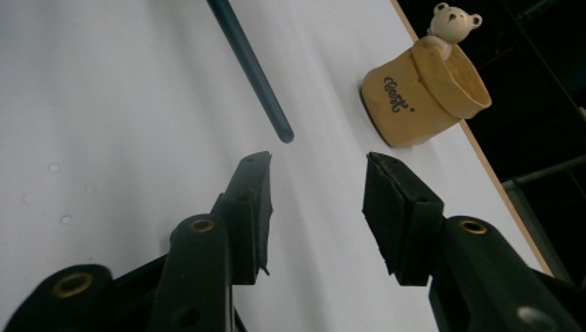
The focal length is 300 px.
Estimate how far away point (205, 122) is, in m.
0.171
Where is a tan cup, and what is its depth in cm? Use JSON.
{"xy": [423, 91], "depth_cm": 23.5}
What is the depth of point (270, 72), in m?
0.224
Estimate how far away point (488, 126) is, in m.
1.508
